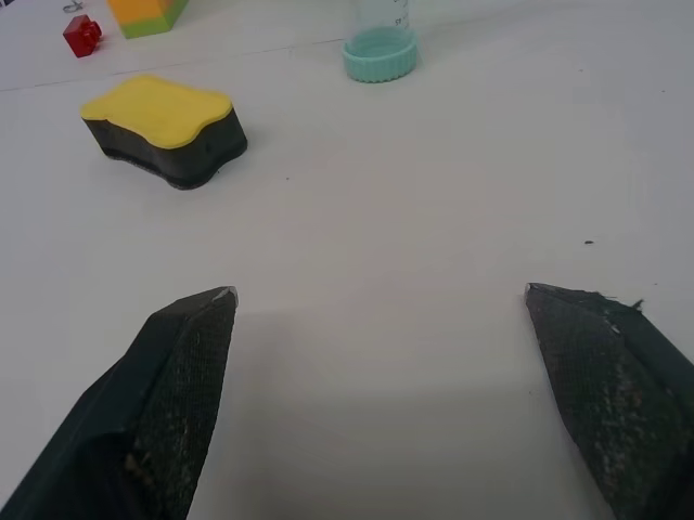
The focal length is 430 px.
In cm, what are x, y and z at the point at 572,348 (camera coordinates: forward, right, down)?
(7.9, 4.2, 1.7)

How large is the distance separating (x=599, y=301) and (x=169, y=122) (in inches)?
5.72

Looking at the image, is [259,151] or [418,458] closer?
[418,458]

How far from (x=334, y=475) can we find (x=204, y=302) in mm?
42

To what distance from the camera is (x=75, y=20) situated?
11.24 inches

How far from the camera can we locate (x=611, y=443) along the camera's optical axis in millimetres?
68

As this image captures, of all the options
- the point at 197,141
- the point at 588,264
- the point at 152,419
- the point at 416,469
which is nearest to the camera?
the point at 152,419

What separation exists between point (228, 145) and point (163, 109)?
0.087ft

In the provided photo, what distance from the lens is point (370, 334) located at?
4.12 inches

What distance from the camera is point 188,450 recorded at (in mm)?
71

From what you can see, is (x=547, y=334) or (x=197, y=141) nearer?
(x=547, y=334)

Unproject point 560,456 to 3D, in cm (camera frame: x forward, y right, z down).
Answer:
(8.2, 4.2, 3.8)

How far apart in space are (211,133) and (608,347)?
0.461 feet

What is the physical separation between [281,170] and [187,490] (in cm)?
11.4

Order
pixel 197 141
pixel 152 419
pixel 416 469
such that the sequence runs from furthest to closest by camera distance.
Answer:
pixel 197 141 → pixel 416 469 → pixel 152 419

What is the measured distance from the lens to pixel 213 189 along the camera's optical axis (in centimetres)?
15.8

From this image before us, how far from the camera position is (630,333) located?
6.8cm

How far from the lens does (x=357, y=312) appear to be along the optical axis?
4.28 inches

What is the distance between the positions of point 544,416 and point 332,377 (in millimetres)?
45

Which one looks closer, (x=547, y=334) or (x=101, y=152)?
(x=547, y=334)

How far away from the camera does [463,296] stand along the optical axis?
108 mm

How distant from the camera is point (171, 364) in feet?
0.22

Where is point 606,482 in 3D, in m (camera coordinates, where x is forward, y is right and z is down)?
(0.068, 0.042, 0.036)
